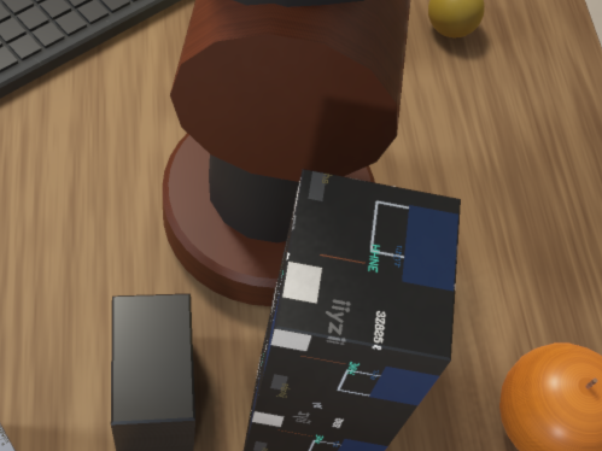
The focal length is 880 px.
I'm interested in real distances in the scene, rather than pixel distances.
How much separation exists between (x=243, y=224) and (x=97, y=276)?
101 mm

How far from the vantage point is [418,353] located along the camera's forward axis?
0.323 metres

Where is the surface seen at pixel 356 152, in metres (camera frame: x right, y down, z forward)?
(0.027, -0.035, 0.423)

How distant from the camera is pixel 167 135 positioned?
61.5 cm

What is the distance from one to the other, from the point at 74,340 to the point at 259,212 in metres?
0.138

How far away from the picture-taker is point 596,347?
0.574 metres

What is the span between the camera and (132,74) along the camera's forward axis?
63.8cm

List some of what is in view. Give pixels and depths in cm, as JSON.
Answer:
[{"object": "block", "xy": [152, 375], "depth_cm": 46.2}, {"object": "ball", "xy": [456, 9], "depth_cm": 66.0}, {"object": "box", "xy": [351, 331], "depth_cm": 32.3}]

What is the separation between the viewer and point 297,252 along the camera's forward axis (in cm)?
33.7

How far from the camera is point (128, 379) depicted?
459 millimetres

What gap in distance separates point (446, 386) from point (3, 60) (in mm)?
370

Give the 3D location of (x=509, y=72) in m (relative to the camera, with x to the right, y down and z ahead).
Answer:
(0.161, -0.118, 0.684)

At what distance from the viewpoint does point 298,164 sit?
17.24 inches

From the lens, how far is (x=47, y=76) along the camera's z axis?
628 millimetres
